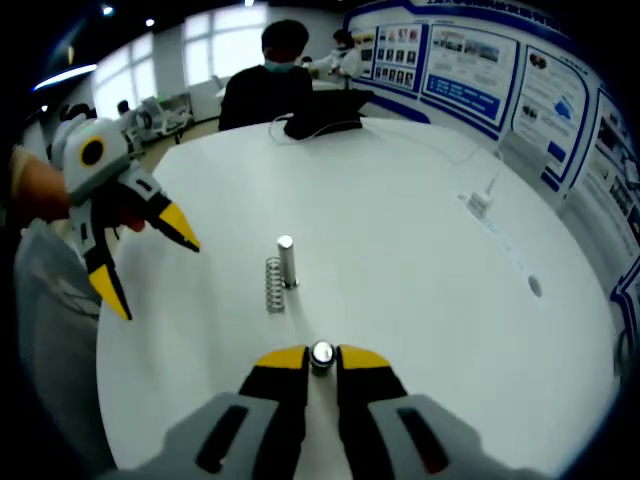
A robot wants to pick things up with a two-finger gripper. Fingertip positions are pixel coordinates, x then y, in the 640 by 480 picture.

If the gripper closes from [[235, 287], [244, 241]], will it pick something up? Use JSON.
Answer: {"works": false, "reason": "misses"}

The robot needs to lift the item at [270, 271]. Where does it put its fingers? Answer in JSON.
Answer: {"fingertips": [[260, 263], [316, 268]]}

